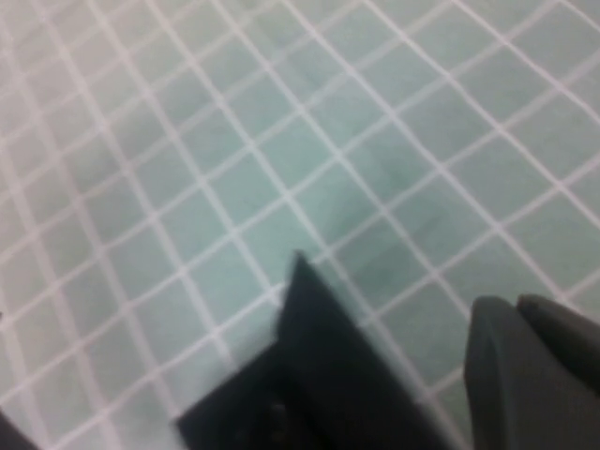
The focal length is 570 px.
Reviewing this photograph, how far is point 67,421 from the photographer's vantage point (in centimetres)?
33.9

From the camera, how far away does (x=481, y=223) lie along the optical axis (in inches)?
12.85

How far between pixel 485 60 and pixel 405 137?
0.241 feet

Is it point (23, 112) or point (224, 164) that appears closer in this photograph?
point (224, 164)

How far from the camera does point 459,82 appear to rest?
37.0cm

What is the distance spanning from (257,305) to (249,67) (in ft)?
0.610

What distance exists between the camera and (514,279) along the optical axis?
308mm

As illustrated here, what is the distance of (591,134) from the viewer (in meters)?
0.330

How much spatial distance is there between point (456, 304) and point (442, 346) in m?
0.025

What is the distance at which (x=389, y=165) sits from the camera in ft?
1.177

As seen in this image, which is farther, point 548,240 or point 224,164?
point 224,164

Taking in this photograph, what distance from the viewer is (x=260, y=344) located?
328 mm

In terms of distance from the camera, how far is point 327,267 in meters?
0.339

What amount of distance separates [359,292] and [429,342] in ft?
0.159

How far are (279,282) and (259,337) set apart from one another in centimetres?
3.5

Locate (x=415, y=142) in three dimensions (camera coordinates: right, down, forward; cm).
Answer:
(7.5, -6.0, 36.1)

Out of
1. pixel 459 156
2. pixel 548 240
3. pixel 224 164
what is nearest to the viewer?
pixel 548 240

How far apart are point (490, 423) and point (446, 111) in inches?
12.66

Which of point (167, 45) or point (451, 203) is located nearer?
point (451, 203)

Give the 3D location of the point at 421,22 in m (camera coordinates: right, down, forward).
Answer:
(0.086, -0.149, 0.399)

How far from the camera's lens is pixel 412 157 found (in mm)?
357

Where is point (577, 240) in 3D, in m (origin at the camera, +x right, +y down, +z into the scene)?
(0.150, 0.002, 0.307)

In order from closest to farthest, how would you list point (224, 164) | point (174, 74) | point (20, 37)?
1. point (224, 164)
2. point (174, 74)
3. point (20, 37)
